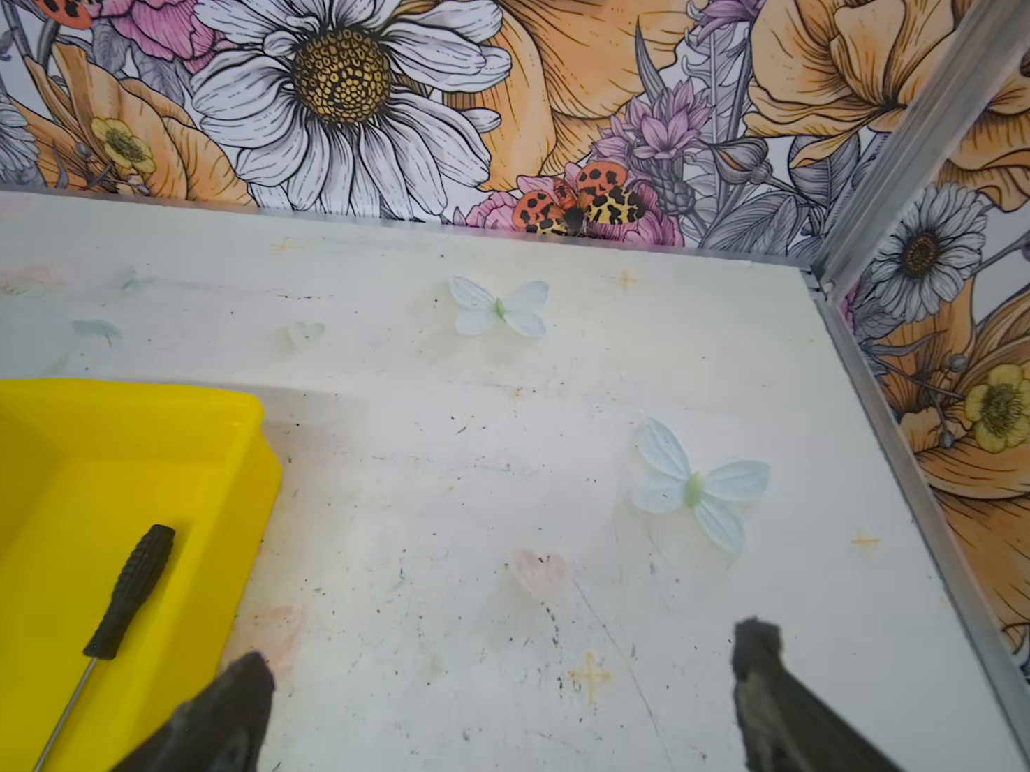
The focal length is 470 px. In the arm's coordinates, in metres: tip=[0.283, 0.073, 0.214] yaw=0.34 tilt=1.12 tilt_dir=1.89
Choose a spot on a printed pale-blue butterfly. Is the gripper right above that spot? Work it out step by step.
Printed pale-blue butterfly: at (676, 488)
Spot straight below the gripper: (483, 747)
Error right in the picture ≈ 0.146 m
Error up in the picture ≈ 0.155 m
Picture right, in the arm's axes = (cos(yaw), sin(yaw)) = (cos(0.34), sin(0.34)) = (0.943, 0.333)
Picture up, in the arm's axes = (-sin(yaw), cos(yaw)) = (-0.333, 0.943)
Move = error right × picture right + error up × picture up = 0.146 × (0.943, 0.333) + 0.155 × (-0.333, 0.943) = (0.086, 0.195) m
New position = tip + move = (0.283, 0.073) + (0.086, 0.195) = (0.369, 0.268) m
Distance to move = √(0.086² + 0.195²) = 0.213 m
Lined up (within 0.02 m)? 0.213 ≥ 0.02, so no
